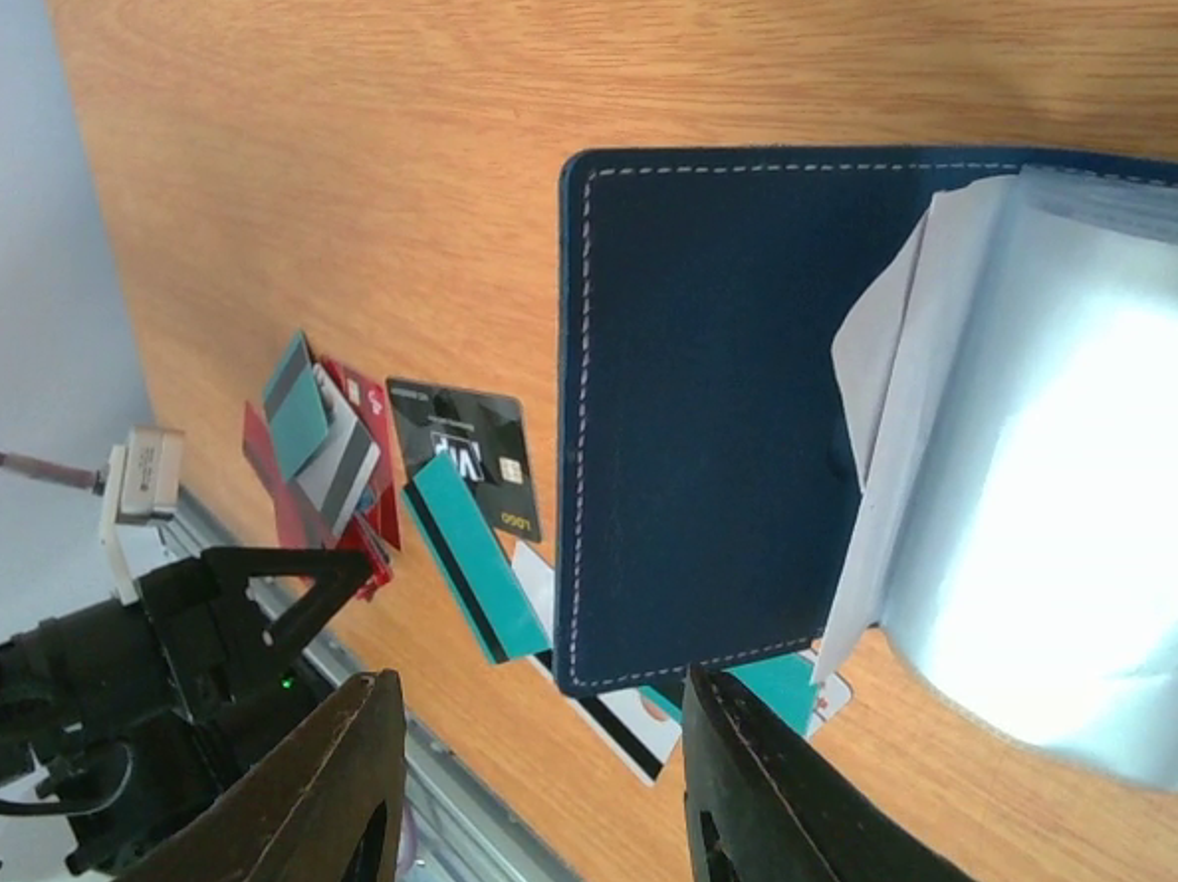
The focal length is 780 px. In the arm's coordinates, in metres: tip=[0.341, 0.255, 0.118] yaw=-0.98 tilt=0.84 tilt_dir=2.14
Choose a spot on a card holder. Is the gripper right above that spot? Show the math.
Card holder: at (716, 264)
Where the gripper would land: (865, 500)
Offset right in the image ≈ -0.020 m
Offset up in the image ≈ 0.044 m
Image right, in the arm's axes = (cos(yaw), sin(yaw)) = (cos(-0.98), sin(-0.98)) = (0.557, -0.830)
Image up, in the arm's axes = (-sin(yaw), cos(yaw)) = (0.830, 0.557)
Move = offset right × image right + offset up × image up = -0.020 × (0.557, -0.830) + 0.044 × (0.830, 0.557) = (0.025, 0.041) m
Goal = tip + move = (0.341, 0.255) + (0.025, 0.041) = (0.366, 0.296) m
Distance to move = √(0.025² + 0.041²) = 0.048 m
Lined up (within 0.02 m)? 0.048 ≥ 0.02, so no
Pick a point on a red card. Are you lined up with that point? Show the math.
Red card: at (298, 522)
Where the gripper would land: (865, 500)
Offset right in the image ≈ -0.334 m
Offset up in the image ≈ -0.166 m
Image right, in the arm's axes = (cos(yaw), sin(yaw)) = (cos(-0.98), sin(-0.98)) = (0.557, -0.830)
Image up, in the arm's axes = (-sin(yaw), cos(yaw)) = (0.830, 0.557)
Move = offset right × image right + offset up × image up = -0.334 × (0.557, -0.830) + (-0.166) × (0.830, 0.557) = (-0.324, 0.185) m
Goal = tip + move = (0.341, 0.255) + (-0.324, 0.185) = (0.017, 0.440) m
Distance to move = √((-0.324)² + 0.185²) = 0.373 m
Lined up (within 0.02 m)? 0.373 ≥ 0.02, so no
